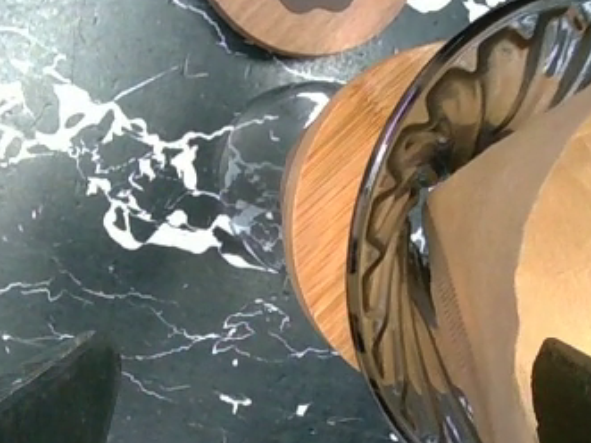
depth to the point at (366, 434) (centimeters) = 35.6
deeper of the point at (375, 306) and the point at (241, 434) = point at (241, 434)
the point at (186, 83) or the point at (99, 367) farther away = point at (186, 83)
